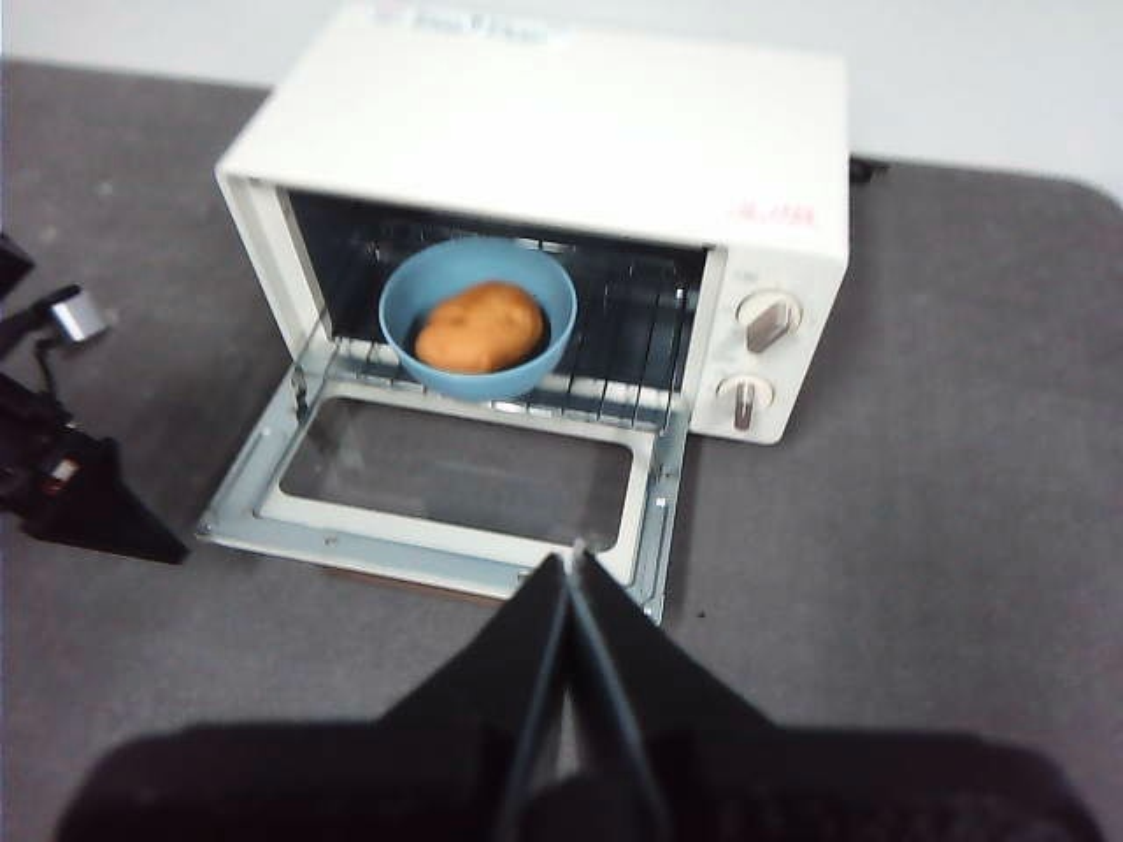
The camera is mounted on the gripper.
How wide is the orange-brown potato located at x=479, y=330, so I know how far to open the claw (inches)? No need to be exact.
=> I'd estimate 3 in.
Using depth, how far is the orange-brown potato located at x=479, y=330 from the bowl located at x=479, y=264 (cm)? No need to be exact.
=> I get 7 cm.
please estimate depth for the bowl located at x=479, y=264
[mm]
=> The depth is 516 mm.
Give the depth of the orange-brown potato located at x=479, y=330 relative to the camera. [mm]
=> 471 mm or so.
